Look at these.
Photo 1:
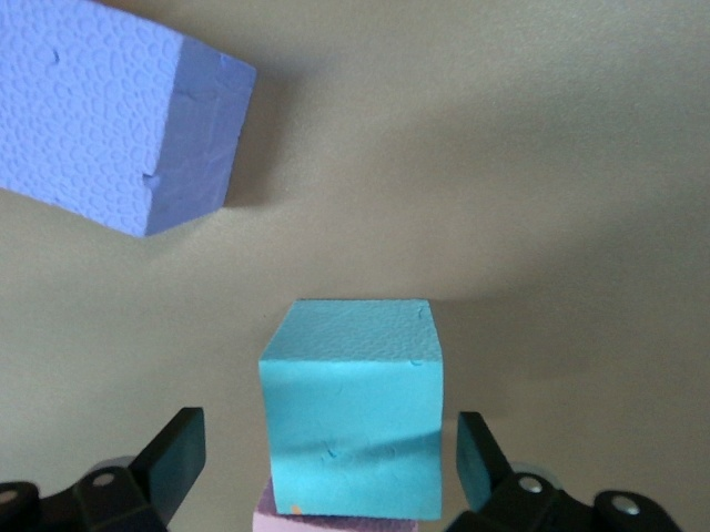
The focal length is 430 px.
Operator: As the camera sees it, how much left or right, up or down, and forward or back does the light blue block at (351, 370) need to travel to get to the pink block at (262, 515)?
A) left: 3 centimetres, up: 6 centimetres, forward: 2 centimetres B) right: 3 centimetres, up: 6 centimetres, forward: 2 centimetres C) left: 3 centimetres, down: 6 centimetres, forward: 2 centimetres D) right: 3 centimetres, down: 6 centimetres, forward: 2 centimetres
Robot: C
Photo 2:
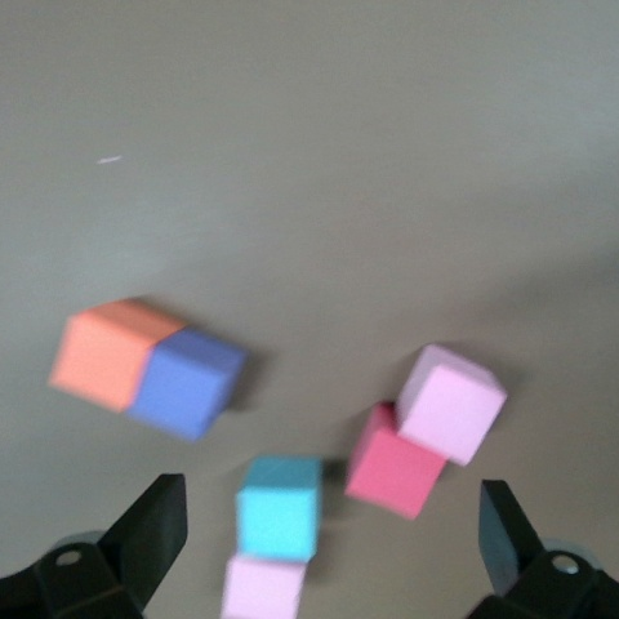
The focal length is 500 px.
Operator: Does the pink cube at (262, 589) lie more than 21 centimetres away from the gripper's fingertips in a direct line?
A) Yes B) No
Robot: A
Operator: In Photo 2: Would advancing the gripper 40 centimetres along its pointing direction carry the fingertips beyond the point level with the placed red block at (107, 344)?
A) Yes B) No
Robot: A
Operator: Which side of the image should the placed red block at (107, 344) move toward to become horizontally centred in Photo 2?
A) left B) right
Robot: B
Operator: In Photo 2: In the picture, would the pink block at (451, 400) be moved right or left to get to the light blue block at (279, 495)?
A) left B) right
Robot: A
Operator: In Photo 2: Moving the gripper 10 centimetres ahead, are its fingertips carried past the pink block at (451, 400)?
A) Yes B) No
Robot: B
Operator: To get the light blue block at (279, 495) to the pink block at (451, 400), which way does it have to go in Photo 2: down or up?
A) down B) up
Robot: B
